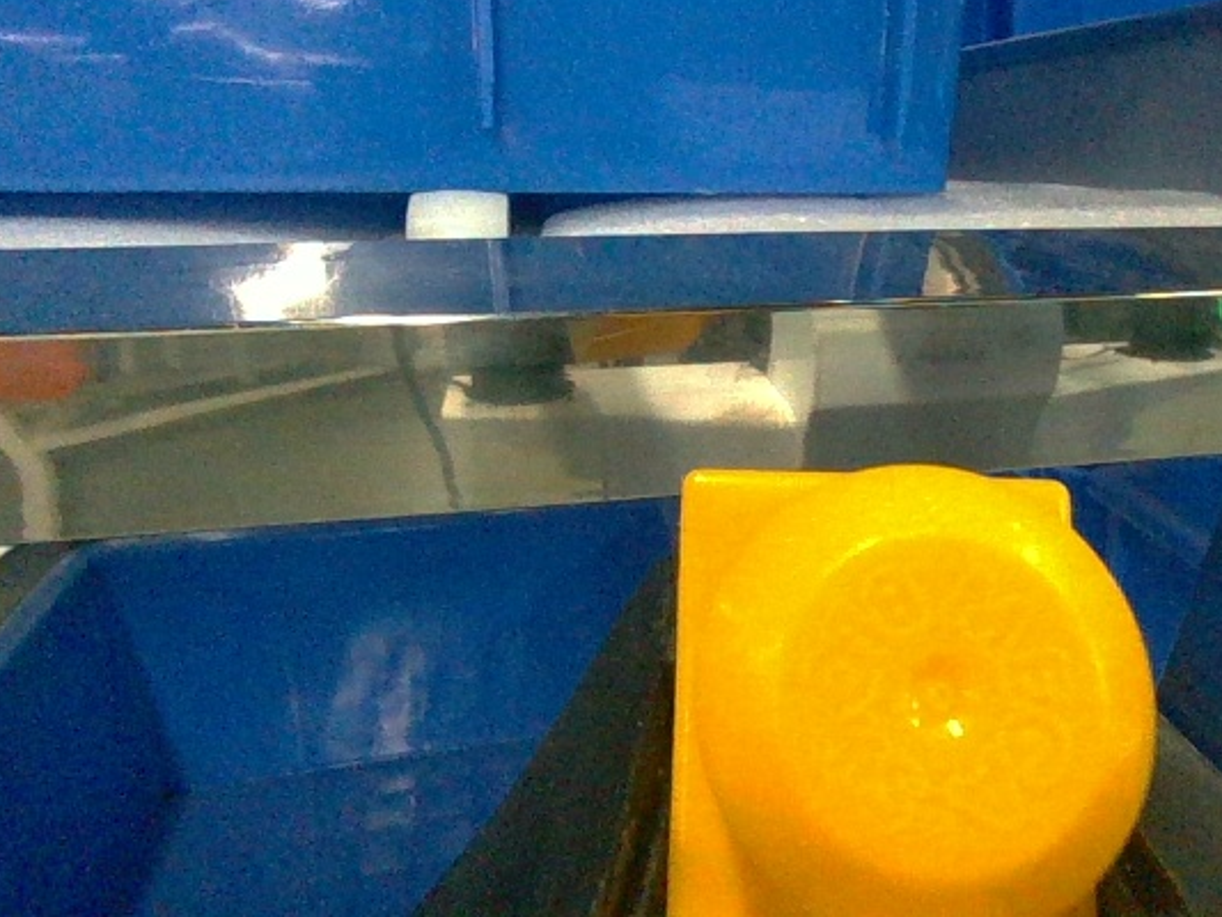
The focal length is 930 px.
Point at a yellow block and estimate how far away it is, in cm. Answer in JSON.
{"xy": [915, 686], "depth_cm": 6.0}
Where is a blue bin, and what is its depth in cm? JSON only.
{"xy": [574, 5], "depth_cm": 20.9}
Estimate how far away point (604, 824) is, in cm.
6.1
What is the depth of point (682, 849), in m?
0.070
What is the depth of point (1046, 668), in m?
0.061
